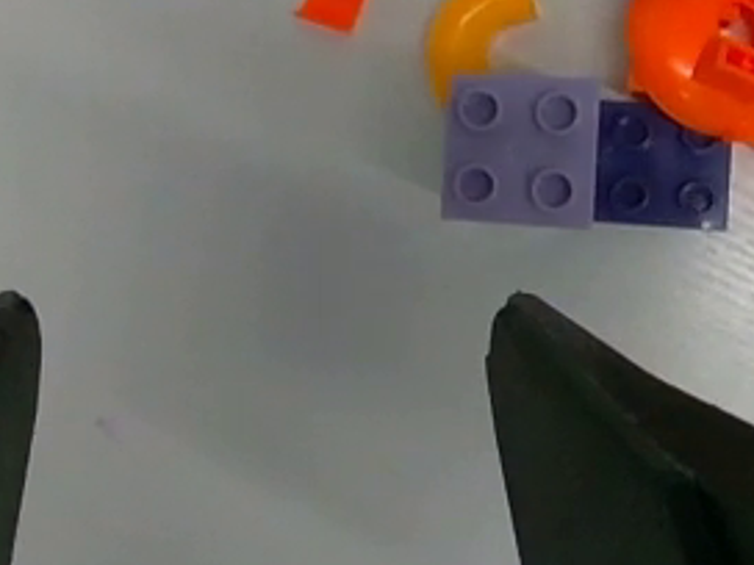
> Determine whether the lilac brick seen at [519, 156] is narrower than 50 millimeters. Write 1 for yes and 0 for no.
1
